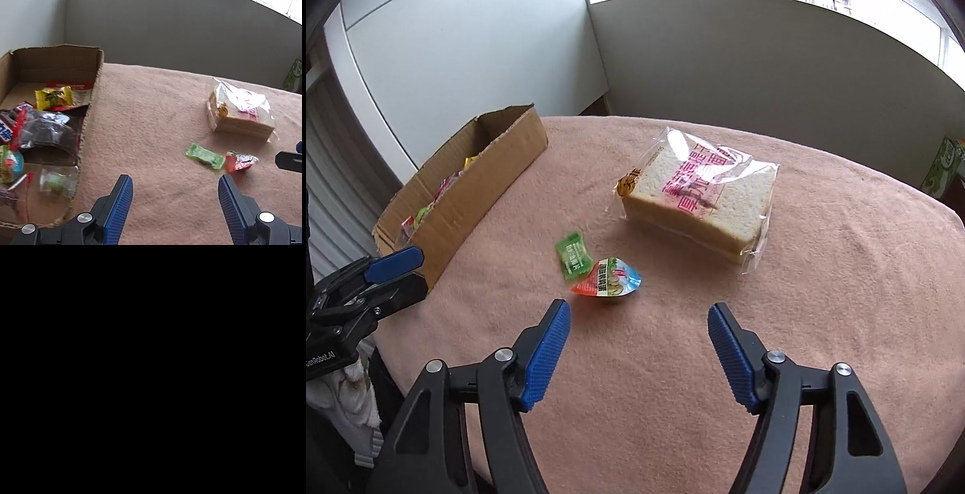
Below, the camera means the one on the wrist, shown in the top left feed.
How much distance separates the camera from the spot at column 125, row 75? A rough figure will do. 35 cm.
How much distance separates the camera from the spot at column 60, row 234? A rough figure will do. 7 cm.
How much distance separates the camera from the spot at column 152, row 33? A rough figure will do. 75 cm.
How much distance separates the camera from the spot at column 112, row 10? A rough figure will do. 67 cm.
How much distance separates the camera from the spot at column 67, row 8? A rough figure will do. 64 cm.
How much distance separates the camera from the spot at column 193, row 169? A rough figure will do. 23 cm.
